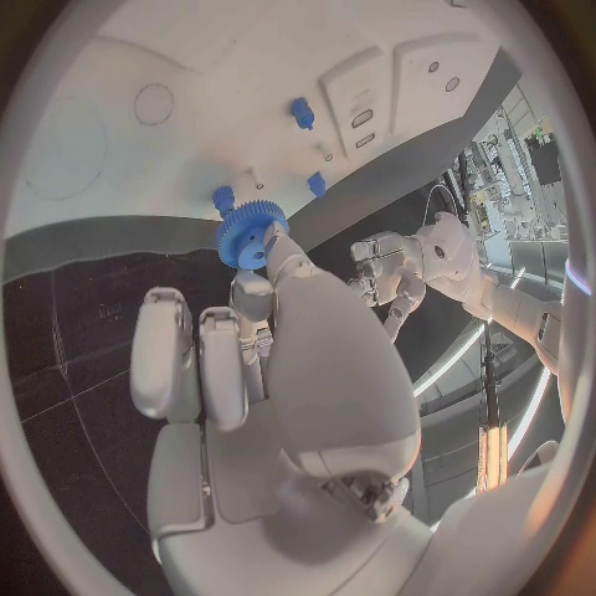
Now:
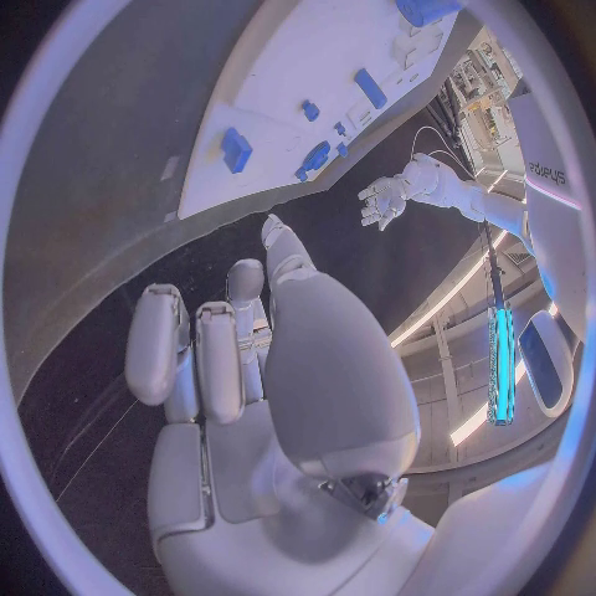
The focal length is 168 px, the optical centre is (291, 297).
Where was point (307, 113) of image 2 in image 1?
moved
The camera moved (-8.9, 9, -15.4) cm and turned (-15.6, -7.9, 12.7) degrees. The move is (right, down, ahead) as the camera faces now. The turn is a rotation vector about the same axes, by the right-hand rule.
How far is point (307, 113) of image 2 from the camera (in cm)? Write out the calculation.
Match in image 1: it moved, so can't triangulate
Estimated depth ≈ 11.4 cm
